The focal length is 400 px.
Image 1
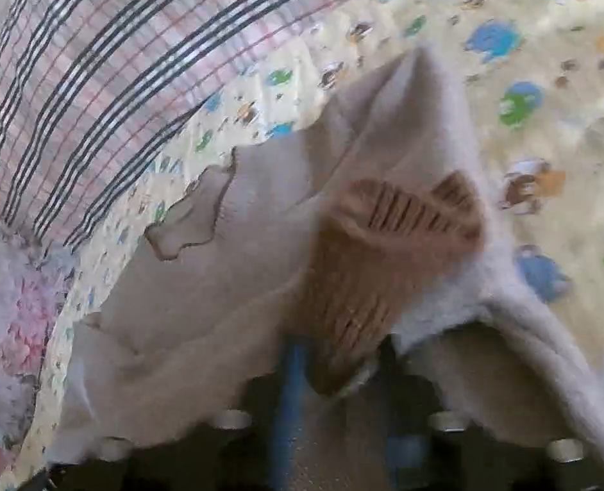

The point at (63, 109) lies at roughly 429 mm from the camera.
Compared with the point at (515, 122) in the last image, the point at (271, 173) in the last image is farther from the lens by 126 mm.
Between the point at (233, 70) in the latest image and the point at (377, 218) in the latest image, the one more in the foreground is the point at (377, 218) in the latest image.
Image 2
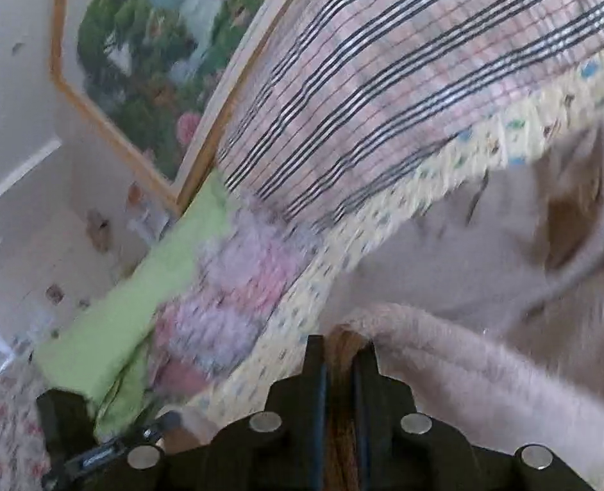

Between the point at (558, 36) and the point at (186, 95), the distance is 1112 mm.
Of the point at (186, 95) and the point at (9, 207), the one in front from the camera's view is the point at (186, 95).
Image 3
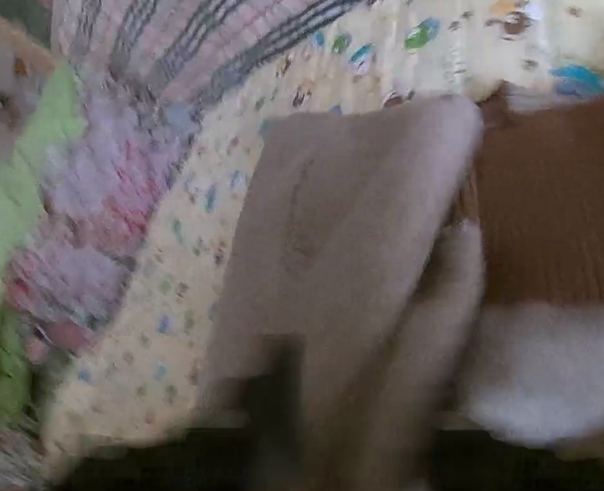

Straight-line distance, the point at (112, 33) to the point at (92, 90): 198 mm.
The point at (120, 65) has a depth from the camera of 518 mm.
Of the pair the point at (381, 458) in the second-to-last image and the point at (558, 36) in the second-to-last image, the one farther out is the point at (558, 36) in the second-to-last image.
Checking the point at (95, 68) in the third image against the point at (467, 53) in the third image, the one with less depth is the point at (467, 53) in the third image.
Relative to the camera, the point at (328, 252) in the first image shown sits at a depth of 105 mm.
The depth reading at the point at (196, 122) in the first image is 419 mm.
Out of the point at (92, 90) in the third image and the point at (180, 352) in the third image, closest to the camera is the point at (180, 352) in the third image.
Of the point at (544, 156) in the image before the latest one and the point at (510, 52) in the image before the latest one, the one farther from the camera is the point at (510, 52) in the image before the latest one.
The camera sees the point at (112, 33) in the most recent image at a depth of 437 mm.
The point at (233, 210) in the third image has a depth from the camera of 340 mm.
